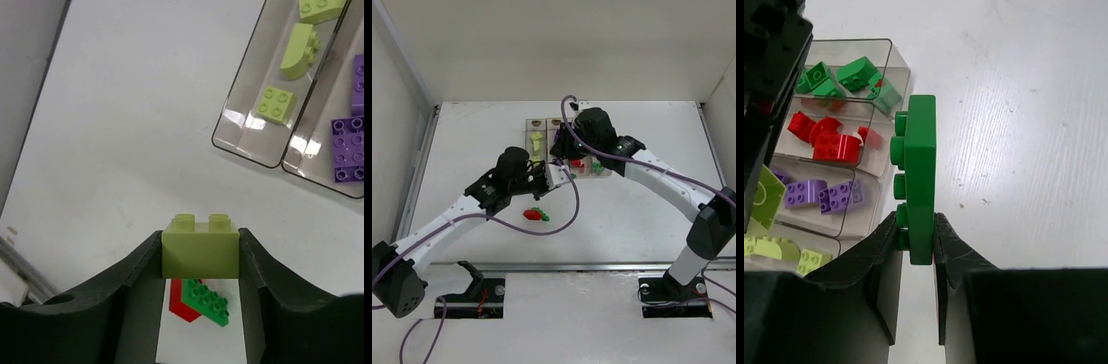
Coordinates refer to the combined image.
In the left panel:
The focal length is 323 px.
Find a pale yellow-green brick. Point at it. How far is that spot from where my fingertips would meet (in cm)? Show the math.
Where the fingertips would meet: pixel (202, 235), depth ≈ 14.9 cm
Pale yellow-green brick: pixel (200, 245), depth ≈ 13.1 cm
Ahead = object depth − fingertip depth = 13.1 − 14.9 = -1.8 cm
Right of the fingertips ≈ 0.0 cm
Down from the fingertips ≈ 0.2 cm
Total distance = √(ahead² + right² + down²) = √((-1.8)² + 0.0² + 0.2²) = 1.8 cm
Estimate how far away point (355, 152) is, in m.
0.30
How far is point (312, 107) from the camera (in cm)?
34.2
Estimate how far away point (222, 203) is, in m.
0.39
